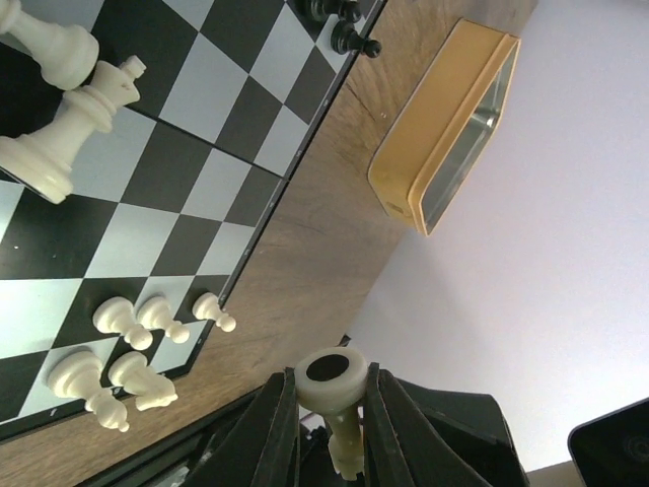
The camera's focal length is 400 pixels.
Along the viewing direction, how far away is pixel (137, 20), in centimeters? 11.3 cm
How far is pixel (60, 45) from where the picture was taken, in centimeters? 9.0 cm
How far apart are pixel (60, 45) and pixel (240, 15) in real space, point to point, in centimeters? 7.1 cm
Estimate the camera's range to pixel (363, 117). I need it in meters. 0.311 m
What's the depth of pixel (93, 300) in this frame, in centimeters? 15.4 cm
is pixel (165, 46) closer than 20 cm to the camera yes
